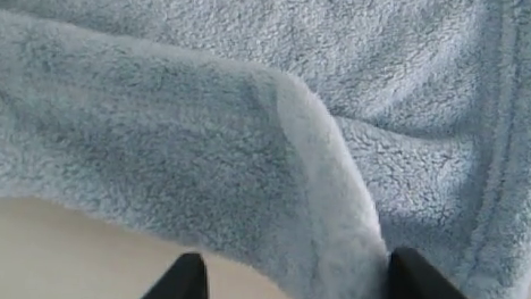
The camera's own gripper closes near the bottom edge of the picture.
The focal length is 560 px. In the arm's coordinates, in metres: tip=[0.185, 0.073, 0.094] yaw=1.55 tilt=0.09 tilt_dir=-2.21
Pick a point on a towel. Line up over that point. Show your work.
Towel: pixel (386, 136)
Where the gripper would land: (312, 145)
Gap right in the picture ≈ 0.029 m
Gap up in the picture ≈ 0.006 m
Picture right, in the arm's axes = (cos(yaw), sin(yaw)) = (cos(1.55), sin(1.55)) = (0.021, 1.000)
Picture up, in the arm's axes = (-sin(yaw), cos(yaw)) = (-1.000, 0.021)
Move = gap right × picture right + gap up × picture up = 0.029 × (0.021, 1.000) + 0.006 × (-1.000, 0.021) = (-0.005, 0.029) m
New position = tip + move = (0.185, 0.073) + (-0.005, 0.029) = (0.180, 0.102) m
Length of the move = √((-0.005)² + 0.029²) = 0.029 m
Lined up before the move (within 0.02 m)? 0.029 ≥ 0.02, so no
